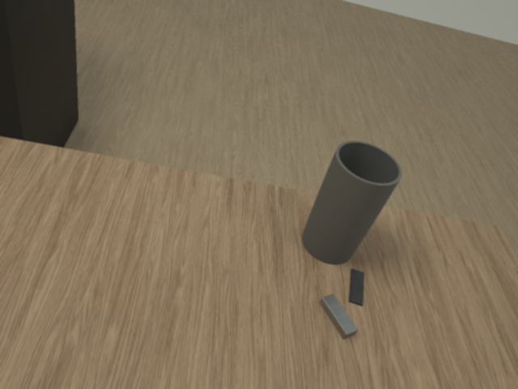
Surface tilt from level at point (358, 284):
0 degrees
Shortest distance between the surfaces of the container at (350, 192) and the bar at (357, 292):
1.5 cm
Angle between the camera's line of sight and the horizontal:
41 degrees
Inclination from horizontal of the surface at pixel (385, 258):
0 degrees
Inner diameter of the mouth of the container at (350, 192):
9.2 cm
